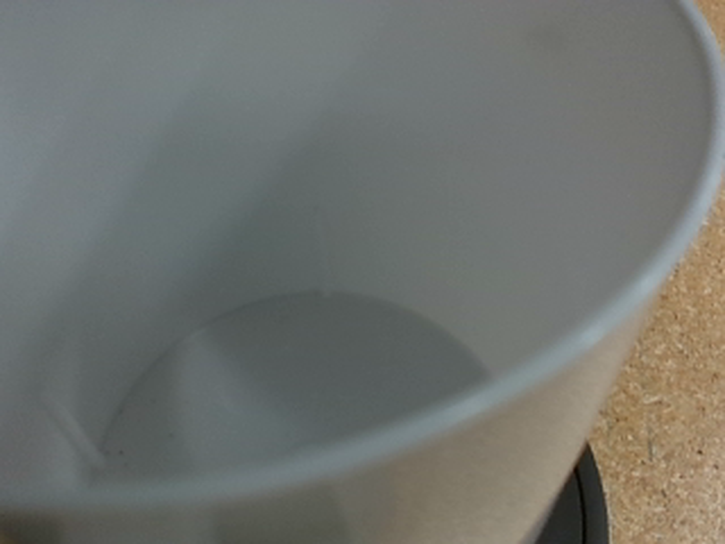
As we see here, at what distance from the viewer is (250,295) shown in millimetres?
179

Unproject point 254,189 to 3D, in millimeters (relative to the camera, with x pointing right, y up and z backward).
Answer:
(-29, 20, -166)

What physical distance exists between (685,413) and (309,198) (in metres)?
0.12

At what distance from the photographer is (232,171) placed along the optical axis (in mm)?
163

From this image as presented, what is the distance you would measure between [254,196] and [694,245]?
15.3 centimetres

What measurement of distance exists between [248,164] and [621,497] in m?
0.12

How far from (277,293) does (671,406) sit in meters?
0.11

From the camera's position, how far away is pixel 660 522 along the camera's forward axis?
0.17 meters

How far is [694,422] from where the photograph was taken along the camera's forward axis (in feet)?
0.62

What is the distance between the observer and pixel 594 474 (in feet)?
0.48

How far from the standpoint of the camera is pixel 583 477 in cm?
14.5

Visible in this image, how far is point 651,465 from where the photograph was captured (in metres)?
0.18

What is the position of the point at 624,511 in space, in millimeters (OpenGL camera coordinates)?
(62, -59, -172)

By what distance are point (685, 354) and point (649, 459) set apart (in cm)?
3.9

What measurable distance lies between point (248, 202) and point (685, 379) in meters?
0.13

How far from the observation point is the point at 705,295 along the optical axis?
22.1 centimetres

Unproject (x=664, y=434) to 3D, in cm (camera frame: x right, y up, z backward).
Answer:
(7.8, -4.4, -18.7)

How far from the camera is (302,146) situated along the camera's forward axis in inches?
6.36
